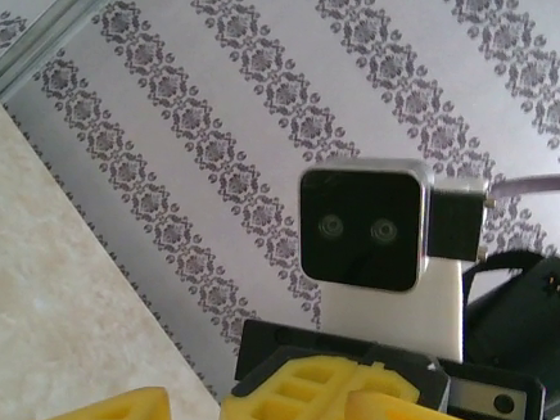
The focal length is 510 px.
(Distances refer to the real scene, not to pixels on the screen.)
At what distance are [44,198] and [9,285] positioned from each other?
0.605ft

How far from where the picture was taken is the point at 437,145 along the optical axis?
708 mm

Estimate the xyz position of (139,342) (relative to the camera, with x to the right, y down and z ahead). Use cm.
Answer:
(-18.6, 17.5, 65.4)

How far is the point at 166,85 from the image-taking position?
755 millimetres

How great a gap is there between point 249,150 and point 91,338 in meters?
0.341

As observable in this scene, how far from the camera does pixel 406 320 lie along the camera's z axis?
179 millimetres

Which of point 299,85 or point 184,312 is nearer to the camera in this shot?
point 299,85

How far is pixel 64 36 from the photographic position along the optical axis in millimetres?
763

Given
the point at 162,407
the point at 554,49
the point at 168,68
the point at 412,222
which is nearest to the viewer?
the point at 162,407

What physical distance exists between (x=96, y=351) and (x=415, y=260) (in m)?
0.504

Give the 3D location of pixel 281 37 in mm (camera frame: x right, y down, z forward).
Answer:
(2, -242, 721)

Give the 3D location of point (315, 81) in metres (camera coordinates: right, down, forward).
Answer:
(0.049, -0.180, 0.721)

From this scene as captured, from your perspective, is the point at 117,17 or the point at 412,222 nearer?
the point at 412,222

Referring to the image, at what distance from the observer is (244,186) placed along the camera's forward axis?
75.5 centimetres

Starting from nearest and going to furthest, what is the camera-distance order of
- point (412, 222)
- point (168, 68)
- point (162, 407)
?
point (162, 407), point (412, 222), point (168, 68)

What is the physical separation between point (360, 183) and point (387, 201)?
10 mm

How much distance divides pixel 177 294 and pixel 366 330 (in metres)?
0.636

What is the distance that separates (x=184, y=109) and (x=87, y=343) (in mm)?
366

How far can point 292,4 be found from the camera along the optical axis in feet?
2.337

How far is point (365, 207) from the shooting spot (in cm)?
16.9

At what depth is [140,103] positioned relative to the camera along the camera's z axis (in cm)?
76.4

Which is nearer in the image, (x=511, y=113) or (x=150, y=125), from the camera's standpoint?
(x=511, y=113)

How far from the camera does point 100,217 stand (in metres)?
0.784
